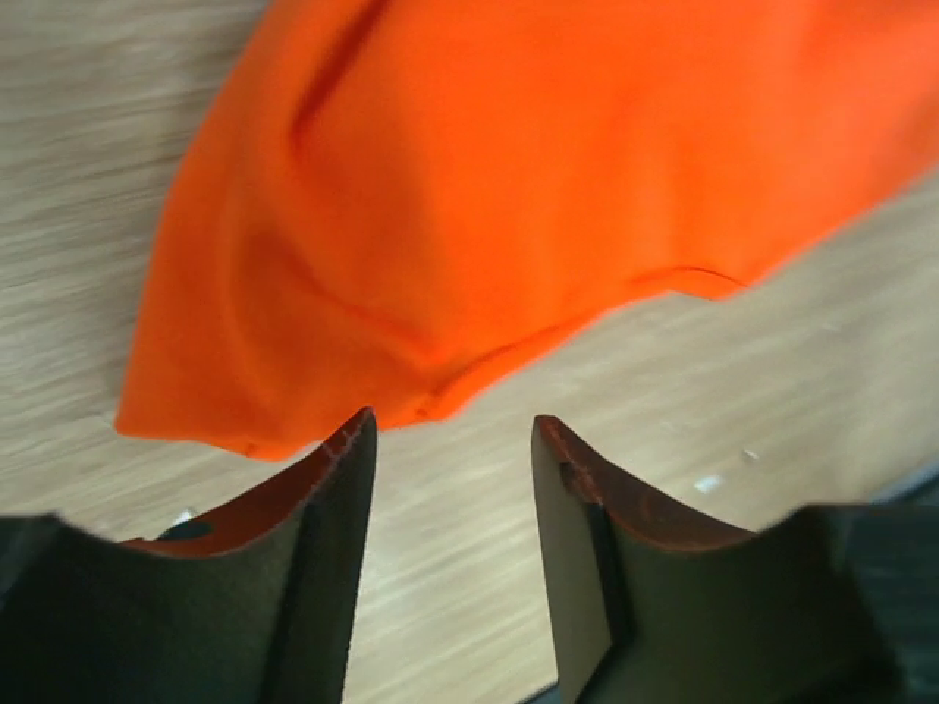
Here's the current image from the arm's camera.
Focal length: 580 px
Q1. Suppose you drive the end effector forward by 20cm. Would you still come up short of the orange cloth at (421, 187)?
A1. Nope

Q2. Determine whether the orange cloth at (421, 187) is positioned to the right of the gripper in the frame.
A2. Nope

